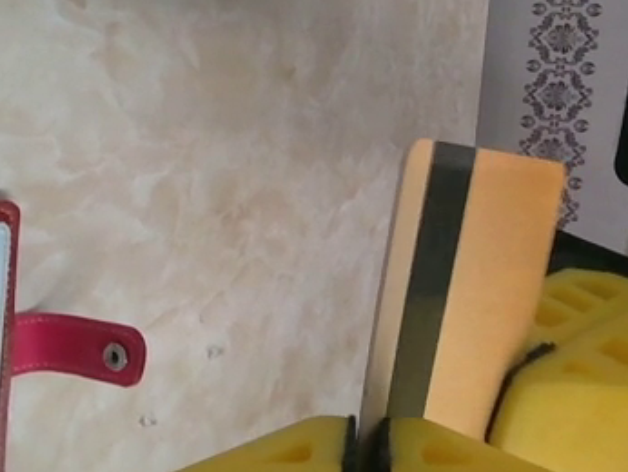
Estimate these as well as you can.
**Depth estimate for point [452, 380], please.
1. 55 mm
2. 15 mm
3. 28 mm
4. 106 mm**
4

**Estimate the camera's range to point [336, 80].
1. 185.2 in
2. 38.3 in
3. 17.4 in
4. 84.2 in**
3

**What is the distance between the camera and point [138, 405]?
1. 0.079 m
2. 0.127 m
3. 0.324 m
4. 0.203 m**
3

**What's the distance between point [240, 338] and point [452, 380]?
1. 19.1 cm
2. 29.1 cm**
2

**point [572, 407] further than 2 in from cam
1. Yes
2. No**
1

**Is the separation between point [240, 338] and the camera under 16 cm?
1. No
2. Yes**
1

